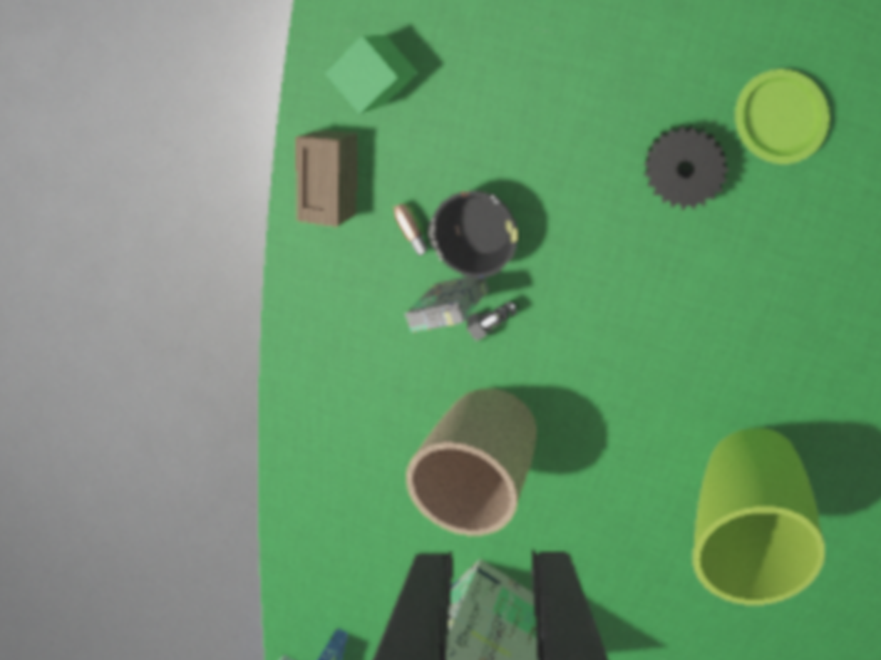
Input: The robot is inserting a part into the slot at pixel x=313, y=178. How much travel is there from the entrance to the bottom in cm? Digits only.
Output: 0.4
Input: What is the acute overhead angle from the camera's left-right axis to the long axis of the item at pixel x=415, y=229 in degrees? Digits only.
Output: 59
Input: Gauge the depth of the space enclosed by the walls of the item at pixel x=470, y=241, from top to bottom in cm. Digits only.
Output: 2.3
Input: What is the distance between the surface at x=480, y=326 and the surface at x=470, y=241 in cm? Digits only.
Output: 5.8
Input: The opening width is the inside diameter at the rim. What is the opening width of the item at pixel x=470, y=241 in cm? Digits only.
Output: 5.3
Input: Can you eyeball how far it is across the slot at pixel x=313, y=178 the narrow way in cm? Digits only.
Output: 1.6
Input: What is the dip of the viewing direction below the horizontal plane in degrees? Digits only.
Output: 58
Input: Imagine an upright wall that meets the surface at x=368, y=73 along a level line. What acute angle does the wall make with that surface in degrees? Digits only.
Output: 90
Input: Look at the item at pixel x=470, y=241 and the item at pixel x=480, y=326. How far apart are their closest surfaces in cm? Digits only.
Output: 2.7
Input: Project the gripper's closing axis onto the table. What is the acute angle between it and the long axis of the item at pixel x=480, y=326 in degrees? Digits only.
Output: 36
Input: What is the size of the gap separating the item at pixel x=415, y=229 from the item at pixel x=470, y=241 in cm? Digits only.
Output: 1.5
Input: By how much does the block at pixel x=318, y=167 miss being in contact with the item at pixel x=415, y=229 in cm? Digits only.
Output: 3.2
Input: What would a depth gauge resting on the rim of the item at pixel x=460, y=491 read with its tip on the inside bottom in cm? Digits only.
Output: 8.1
